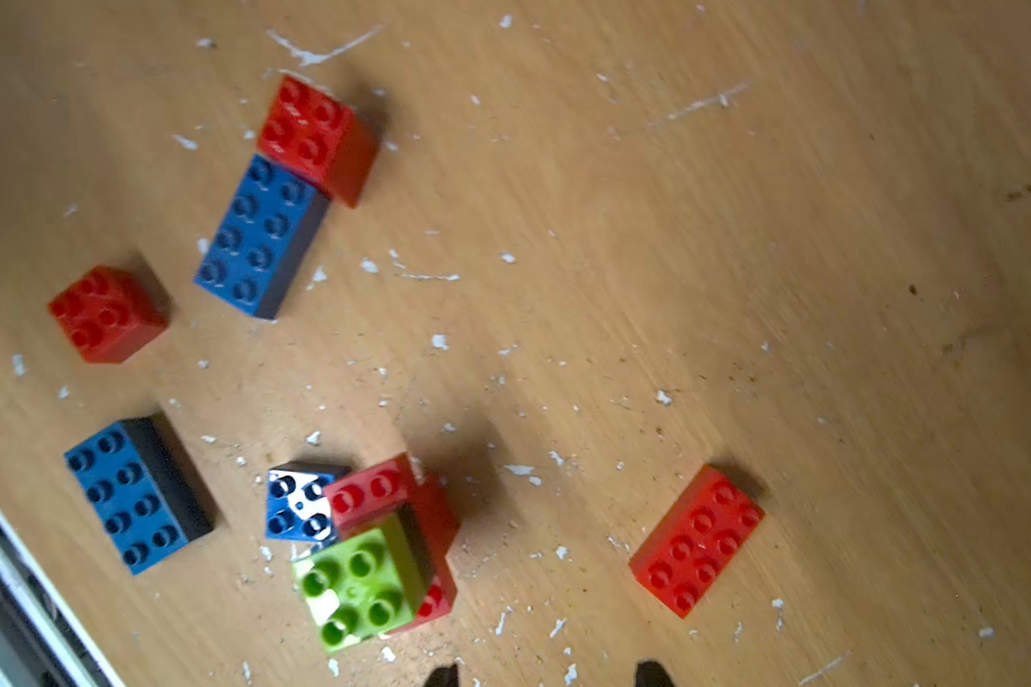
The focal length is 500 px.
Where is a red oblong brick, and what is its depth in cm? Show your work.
Position in the image: (697, 541)
Edges: (653, 595), (737, 487)
Size in the image = sqrt((737 - 653)^2 + (595 - 487)^2) = 137 px
Real size: about 6.2 cm
Depth = focal length * real size / size in the image = 500 * 6.2 / 137 = 22.6 cm
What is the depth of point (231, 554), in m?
0.258
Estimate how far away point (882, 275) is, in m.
0.252
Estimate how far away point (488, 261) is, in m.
0.250
